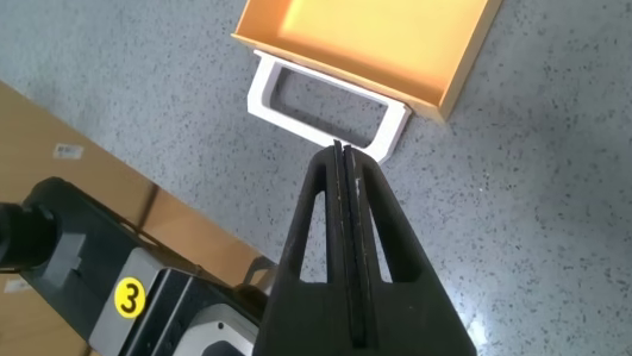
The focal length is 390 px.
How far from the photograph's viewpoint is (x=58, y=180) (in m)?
0.555

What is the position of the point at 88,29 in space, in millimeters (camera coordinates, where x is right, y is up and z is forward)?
(-309, 202, 517)

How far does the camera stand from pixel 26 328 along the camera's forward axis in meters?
1.215

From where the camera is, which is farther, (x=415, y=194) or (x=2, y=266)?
(x=2, y=266)

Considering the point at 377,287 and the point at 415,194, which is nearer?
the point at 377,287

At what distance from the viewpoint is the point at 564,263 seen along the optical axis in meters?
0.284

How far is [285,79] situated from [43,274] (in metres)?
0.432

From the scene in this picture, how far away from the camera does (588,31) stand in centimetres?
28.9

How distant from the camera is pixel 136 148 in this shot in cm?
46.3

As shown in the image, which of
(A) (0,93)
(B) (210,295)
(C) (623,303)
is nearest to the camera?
(C) (623,303)

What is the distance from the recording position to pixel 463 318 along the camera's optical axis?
30.8 centimetres

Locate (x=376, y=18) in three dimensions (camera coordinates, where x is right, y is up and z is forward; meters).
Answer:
(0.056, 0.147, 0.356)

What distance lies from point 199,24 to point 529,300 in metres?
0.425

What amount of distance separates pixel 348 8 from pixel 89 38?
36.7cm

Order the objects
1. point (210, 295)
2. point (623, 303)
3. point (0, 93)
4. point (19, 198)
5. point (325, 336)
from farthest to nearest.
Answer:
point (19, 198) > point (0, 93) > point (210, 295) > point (623, 303) > point (325, 336)

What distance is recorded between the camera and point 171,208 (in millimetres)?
1357

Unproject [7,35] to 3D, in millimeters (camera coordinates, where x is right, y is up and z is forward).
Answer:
(-482, 223, 592)

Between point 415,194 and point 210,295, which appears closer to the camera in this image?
point 415,194

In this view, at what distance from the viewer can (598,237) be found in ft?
0.910

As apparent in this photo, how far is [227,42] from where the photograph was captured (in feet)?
1.384

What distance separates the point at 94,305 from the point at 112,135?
0.719 ft

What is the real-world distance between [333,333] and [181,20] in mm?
467

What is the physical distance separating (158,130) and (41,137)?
0.778m
